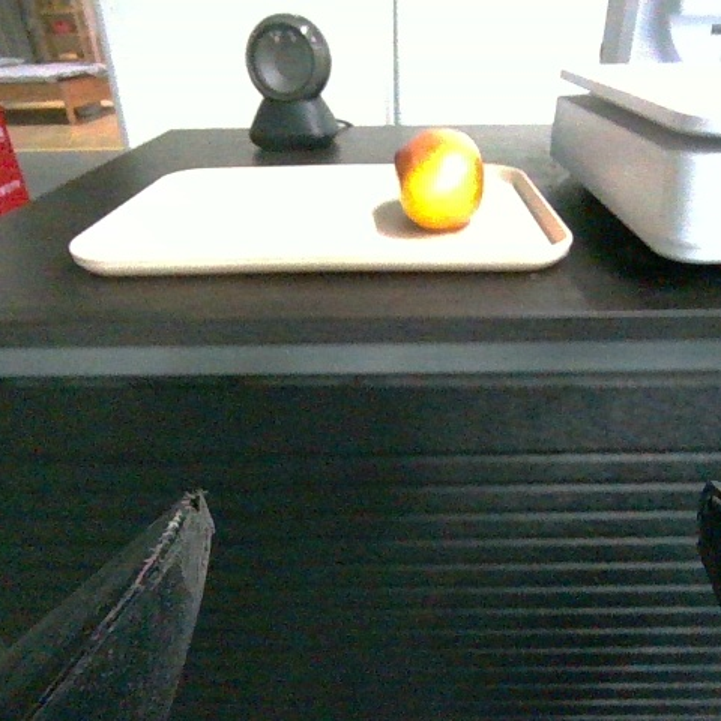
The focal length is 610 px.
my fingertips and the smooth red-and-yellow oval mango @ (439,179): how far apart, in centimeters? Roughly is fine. approx 33 cm
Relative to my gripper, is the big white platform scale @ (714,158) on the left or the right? right
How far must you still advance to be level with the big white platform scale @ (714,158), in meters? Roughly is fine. 0.23 m from the fingertips.
